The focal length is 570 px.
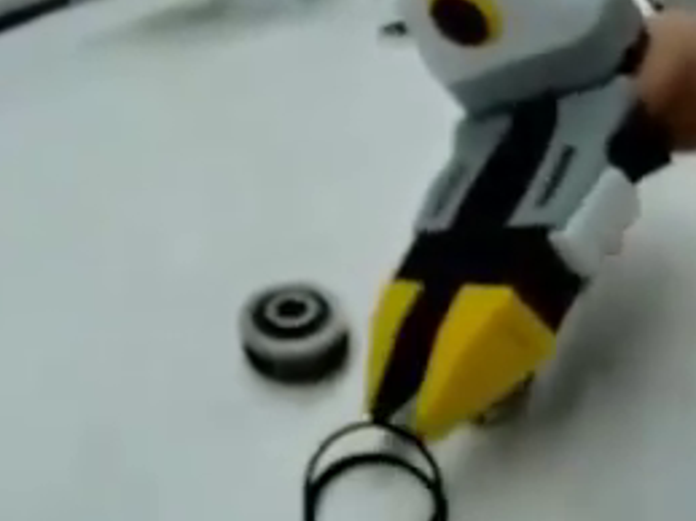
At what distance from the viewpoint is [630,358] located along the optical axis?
0.728ft

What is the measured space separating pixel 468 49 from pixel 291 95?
1.014 ft

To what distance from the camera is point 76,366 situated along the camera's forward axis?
0.735ft

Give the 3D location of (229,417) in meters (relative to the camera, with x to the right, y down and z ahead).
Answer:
(-0.044, 0.058, 0.204)

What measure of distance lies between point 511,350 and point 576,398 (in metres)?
0.071

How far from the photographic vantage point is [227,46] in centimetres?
64.0

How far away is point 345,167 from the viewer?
0.364m

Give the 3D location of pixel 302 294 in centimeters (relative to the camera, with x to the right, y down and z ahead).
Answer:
(-1.8, 1.3, 23.0)

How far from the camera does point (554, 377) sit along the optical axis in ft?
0.707

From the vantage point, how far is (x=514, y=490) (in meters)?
0.175

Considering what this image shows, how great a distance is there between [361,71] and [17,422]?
0.444 metres

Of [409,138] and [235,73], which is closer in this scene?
[409,138]

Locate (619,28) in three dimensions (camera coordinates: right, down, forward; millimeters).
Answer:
(93, -82, 171)

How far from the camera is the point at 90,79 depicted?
1.891ft

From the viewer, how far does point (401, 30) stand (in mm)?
663

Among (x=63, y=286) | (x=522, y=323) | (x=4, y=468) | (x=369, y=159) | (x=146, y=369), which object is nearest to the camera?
(x=522, y=323)

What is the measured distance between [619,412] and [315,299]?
12.9 cm

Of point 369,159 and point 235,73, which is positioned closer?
point 369,159

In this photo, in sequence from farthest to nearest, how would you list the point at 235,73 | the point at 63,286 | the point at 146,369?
the point at 235,73
the point at 63,286
the point at 146,369

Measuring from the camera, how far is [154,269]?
11.02 inches

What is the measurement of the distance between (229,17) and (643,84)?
733 mm

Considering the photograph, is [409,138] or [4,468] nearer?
[4,468]

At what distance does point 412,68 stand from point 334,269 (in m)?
0.334
